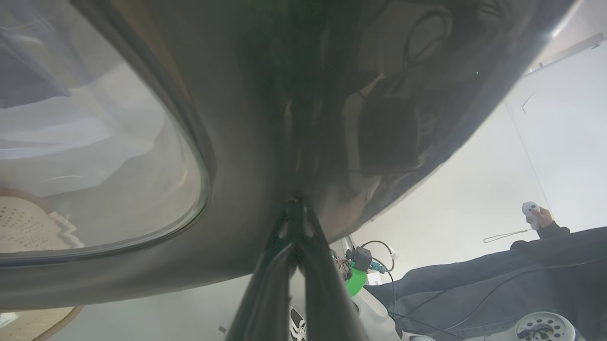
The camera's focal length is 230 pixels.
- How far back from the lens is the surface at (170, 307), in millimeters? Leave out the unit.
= 514
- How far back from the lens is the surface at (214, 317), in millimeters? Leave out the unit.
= 572
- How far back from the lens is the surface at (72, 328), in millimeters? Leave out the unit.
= 378
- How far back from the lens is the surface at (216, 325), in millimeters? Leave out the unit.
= 560
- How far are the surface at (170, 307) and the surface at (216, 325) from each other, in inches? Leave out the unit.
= 4.9
